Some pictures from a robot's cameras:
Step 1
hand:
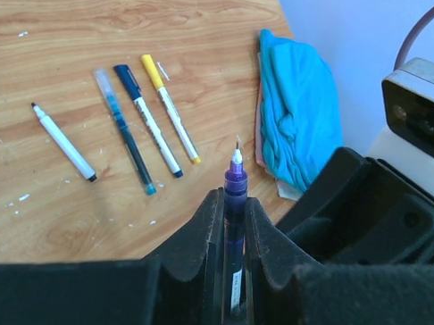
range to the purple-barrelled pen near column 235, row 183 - 136 millimetres.
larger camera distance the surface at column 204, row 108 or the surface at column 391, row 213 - The surface at column 204, row 108.
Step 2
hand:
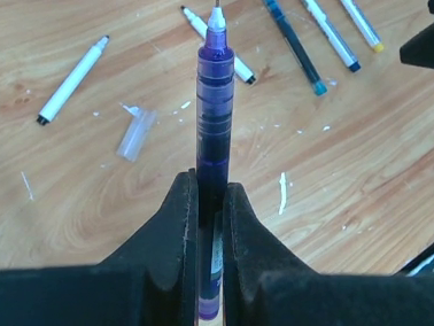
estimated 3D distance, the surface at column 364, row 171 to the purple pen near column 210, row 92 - 313 millimetres.
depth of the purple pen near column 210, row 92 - 112 millimetres.
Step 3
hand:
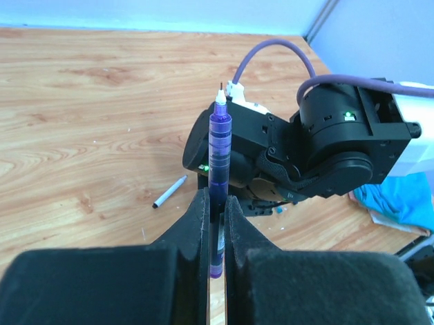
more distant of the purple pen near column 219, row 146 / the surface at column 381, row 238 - The surface at column 381, row 238.
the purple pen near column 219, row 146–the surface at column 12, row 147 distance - 437 millimetres.
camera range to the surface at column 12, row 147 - 416 millimetres.
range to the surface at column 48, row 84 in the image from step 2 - 330 millimetres.
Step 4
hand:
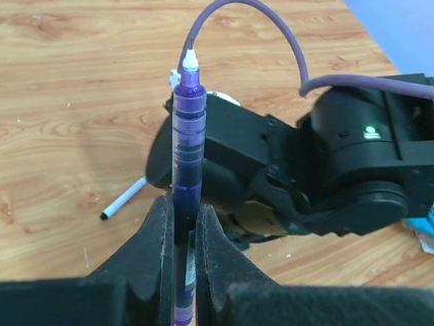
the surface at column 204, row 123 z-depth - 116 millimetres.
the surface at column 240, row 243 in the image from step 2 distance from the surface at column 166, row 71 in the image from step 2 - 284 millimetres.
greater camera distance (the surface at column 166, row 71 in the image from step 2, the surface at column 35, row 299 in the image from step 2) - The surface at column 166, row 71 in the image from step 2.
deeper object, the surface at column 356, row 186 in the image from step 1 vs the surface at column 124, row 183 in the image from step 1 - The surface at column 124, row 183 in the image from step 1.
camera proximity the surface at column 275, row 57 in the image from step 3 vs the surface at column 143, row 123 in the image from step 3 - The surface at column 143, row 123 in the image from step 3.
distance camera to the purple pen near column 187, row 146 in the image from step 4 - 117 millimetres.
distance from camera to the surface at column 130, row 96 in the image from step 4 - 537 millimetres.
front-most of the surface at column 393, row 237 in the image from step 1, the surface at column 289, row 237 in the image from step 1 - The surface at column 393, row 237 in the image from step 1.
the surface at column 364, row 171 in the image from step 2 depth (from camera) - 395 millimetres.
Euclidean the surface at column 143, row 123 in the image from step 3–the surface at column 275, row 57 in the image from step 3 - 490 millimetres.
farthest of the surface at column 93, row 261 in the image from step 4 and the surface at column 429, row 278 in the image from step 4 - The surface at column 429, row 278 in the image from step 4.
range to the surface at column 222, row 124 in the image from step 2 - 119 millimetres.
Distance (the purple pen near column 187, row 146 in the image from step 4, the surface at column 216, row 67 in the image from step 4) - 539 millimetres.
